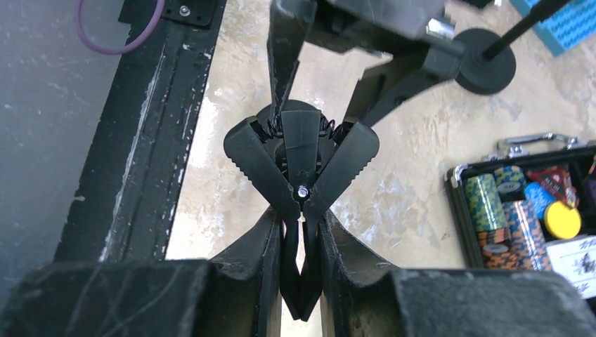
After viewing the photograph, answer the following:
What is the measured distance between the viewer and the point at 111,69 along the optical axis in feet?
1.26

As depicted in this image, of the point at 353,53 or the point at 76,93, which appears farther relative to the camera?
the point at 353,53

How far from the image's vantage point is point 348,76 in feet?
1.44

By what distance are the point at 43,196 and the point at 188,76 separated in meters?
0.22

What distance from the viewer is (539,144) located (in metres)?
0.45

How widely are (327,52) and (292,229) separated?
0.38 m

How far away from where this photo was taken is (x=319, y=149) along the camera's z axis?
0.12 metres

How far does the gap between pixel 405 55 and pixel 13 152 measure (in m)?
0.43

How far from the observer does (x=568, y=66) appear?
49.8 centimetres

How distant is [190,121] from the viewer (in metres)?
0.39

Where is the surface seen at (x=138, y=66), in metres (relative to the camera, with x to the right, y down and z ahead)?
(-0.214, -0.137, 0.391)

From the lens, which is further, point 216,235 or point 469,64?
point 469,64

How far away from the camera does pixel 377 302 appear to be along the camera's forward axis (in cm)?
4.1

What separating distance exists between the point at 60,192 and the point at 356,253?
1.286ft

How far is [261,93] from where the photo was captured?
41.4cm

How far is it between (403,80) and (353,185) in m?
0.24

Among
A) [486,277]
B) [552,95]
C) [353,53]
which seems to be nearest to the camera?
[486,277]

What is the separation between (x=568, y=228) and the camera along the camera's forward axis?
40.3cm

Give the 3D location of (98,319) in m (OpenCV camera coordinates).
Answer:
(-0.023, 0.016, 0.033)

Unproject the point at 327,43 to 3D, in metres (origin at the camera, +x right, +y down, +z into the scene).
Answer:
(0.017, -0.092, 0.216)

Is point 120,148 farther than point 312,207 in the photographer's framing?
Yes

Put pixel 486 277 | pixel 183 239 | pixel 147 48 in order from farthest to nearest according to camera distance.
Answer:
pixel 147 48
pixel 183 239
pixel 486 277

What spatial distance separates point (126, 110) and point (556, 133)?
0.60m
